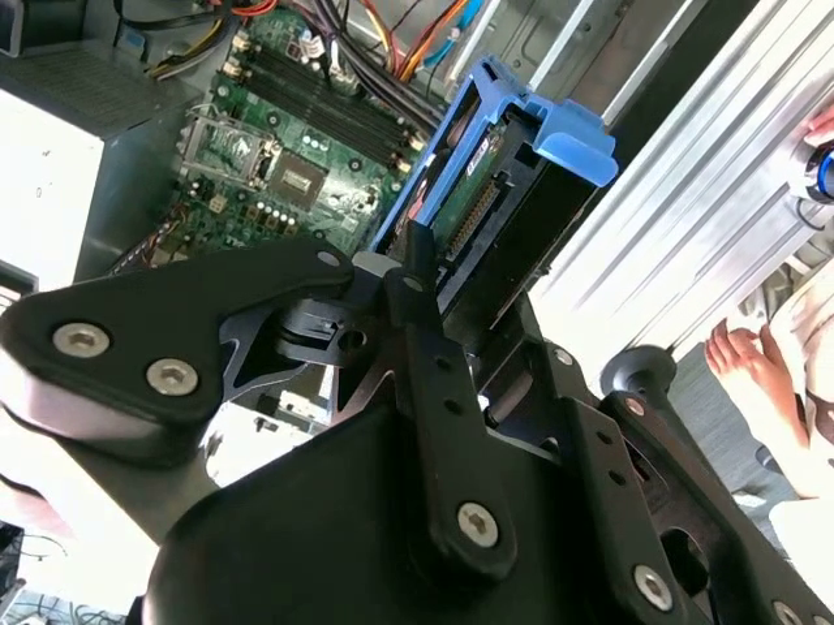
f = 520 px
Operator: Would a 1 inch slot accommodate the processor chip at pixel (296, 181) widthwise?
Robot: no
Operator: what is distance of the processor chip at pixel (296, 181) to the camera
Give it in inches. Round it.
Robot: approximately 18 inches
